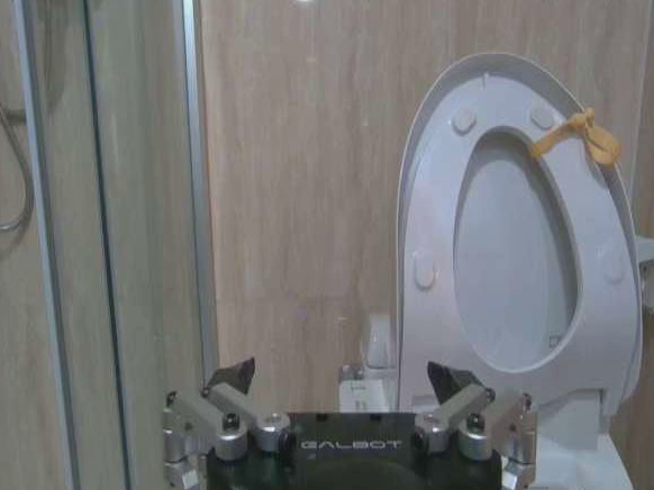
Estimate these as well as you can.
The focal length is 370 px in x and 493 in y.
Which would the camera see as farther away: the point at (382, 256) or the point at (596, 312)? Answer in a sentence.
The farther one is the point at (382, 256).

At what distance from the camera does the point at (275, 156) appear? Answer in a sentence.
It's roughly 0.898 m from the lens.

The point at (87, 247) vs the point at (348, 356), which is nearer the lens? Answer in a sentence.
Pretty sure it's the point at (87, 247).

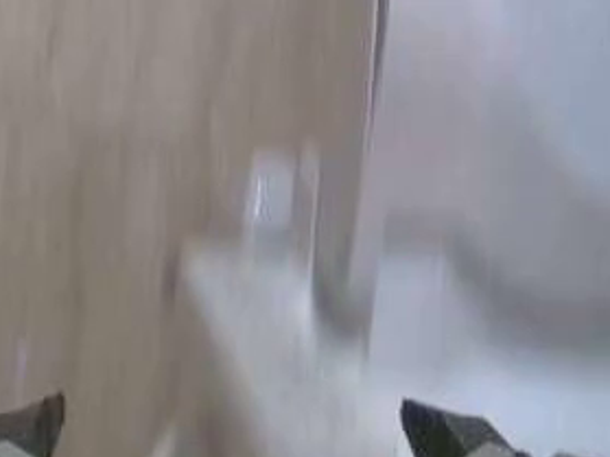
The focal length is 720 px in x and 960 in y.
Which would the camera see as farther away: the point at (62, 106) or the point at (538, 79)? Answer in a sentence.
The farther one is the point at (62, 106).

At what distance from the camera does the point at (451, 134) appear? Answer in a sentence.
It's roughly 0.501 m from the lens.

